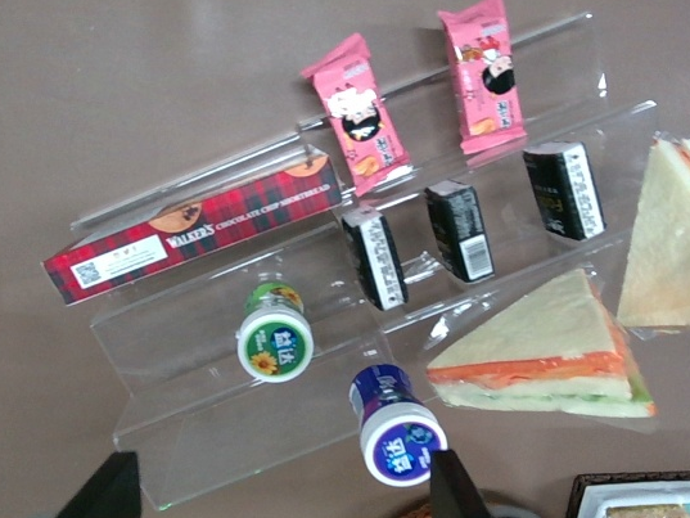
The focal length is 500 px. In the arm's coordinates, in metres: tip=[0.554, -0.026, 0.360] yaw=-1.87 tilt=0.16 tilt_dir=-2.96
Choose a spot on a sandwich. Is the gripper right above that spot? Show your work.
Sandwich: pixel (676, 265)
Going straight down, the gripper lands at: (284, 248)
Gap right in the picture ~ 0.271 m
Gap up in the picture ~ 0.007 m, after correcting for the viewing angle (in raw pixels, the point is below the landing spot)
Picture right, in the arm's axes = (cos(yaw), sin(yaw)) = (cos(-1.87), sin(-1.87)) = (-0.295, -0.956)
Picture up, in the arm's axes = (-sin(yaw), cos(yaw)) = (0.956, -0.295)
Move = gap right * picture right + gap up * picture up = 0.271 * (-0.295, -0.956) + 0.007 * (0.956, -0.295) = (-0.073, -0.261) m
Target = tip + move = (0.554, -0.026) + (-0.073, -0.261) = (0.481, -0.287) m
Distance to move = sqrt((-0.073)**2 + (-0.261)**2) = 0.271 m
Lined up (within 0.02 m)? 0.271 >= 0.02, so no
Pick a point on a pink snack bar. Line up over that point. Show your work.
Pink snack bar: pixel (342, 77)
Going straight down, the gripper lands at: (284, 248)
Gap right in the picture ~ 0.053 m
Gap up in the picture ~ 0.146 m
Picture right, in the arm's axes = (cos(yaw), sin(yaw)) = (cos(-1.87), sin(-1.87)) = (-0.295, -0.956)
Picture up, in the arm's axes = (-sin(yaw), cos(yaw)) = (0.956, -0.295)
Move = gap right * picture right + gap up * picture up = 0.053 * (-0.295, -0.956) + 0.146 * (0.956, -0.295) = (0.124, -0.094) m
Target = tip + move = (0.554, -0.026) + (0.124, -0.094) = (0.678, -0.120) m
Distance to move = sqrt(0.124**2 + (-0.094)**2) = 0.156 m
Already lined up (within 0.02 m)? 0.156 >= 0.02, so no
